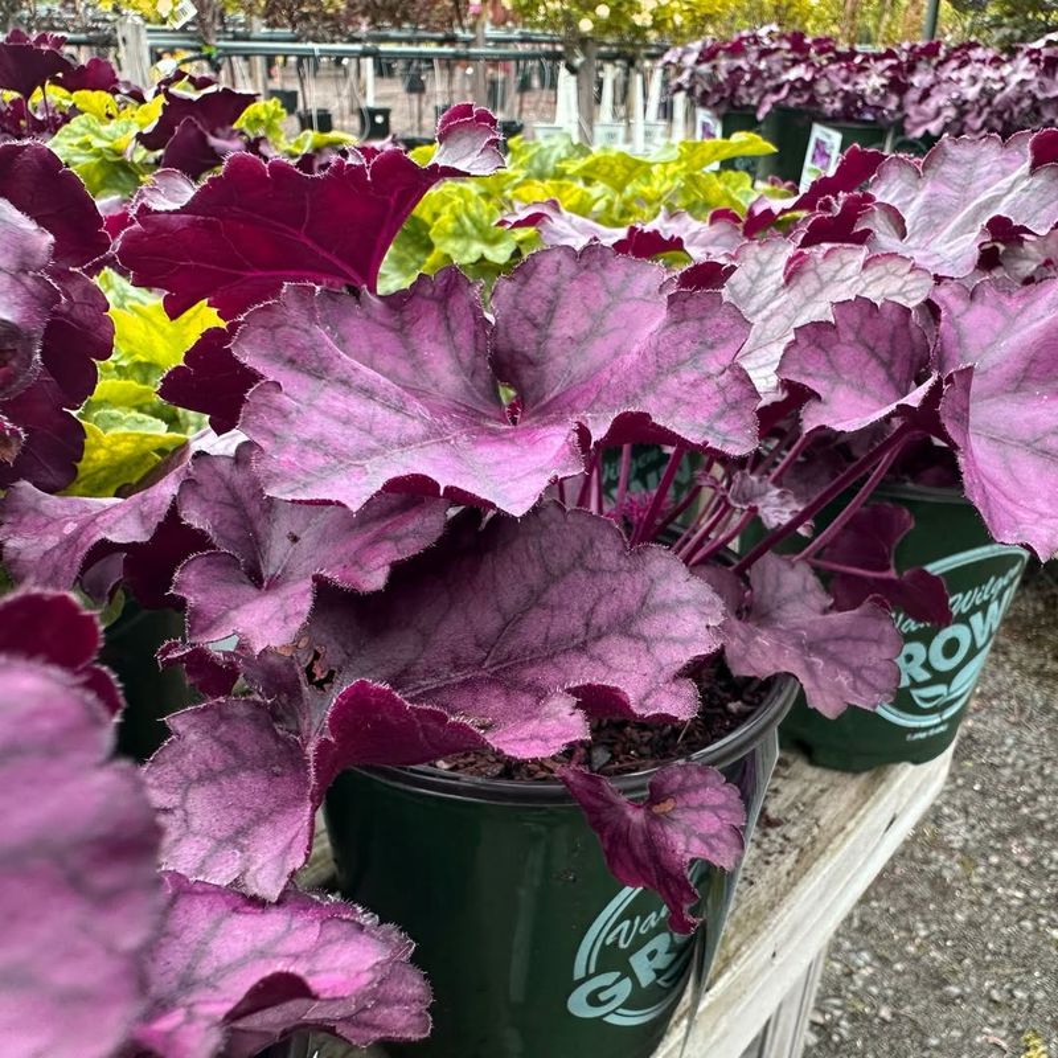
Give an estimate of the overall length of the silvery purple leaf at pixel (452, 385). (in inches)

It comes to about 6.3 inches.

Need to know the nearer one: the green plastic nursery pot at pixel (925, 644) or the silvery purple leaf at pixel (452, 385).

That's the silvery purple leaf.

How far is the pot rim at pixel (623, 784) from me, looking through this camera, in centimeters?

Close to 58.2 centimeters.

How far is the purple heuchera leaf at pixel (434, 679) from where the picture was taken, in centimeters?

54.0 centimeters.

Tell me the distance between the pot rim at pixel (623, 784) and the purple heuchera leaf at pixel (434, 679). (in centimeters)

8.6 centimeters or so.

